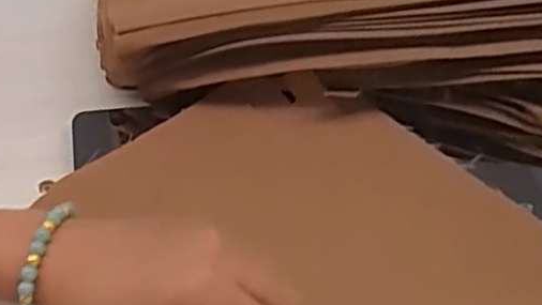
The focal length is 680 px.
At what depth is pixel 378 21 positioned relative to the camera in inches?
18.99

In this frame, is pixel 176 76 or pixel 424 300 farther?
pixel 176 76

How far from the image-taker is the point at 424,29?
48.9 centimetres

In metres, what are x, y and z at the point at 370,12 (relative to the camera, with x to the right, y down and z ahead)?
(0.066, -0.096, 0.479)

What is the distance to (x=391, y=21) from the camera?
48.3 centimetres

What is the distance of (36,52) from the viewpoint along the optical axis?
0.542 m

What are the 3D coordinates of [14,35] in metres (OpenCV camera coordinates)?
(-0.219, -0.100, 0.560)

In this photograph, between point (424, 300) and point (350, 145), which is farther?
point (350, 145)

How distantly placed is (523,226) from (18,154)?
1.113 feet

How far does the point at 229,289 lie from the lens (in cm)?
30.3

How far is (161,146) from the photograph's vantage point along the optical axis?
476 millimetres

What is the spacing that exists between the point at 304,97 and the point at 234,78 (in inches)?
2.22

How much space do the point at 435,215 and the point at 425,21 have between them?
0.435 ft

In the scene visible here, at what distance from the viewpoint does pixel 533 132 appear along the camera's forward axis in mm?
528

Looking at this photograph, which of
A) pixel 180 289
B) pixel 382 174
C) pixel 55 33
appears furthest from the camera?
pixel 55 33

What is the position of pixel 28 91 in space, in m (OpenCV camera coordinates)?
(-0.187, -0.047, 0.509)

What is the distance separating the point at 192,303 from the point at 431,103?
0.938ft

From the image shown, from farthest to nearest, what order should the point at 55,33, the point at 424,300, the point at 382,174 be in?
1. the point at 55,33
2. the point at 382,174
3. the point at 424,300

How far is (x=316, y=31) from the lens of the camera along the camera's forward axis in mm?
478

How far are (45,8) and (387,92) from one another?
304mm

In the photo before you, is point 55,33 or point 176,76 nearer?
point 176,76

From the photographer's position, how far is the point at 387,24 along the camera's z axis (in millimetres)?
483

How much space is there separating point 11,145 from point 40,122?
28 millimetres
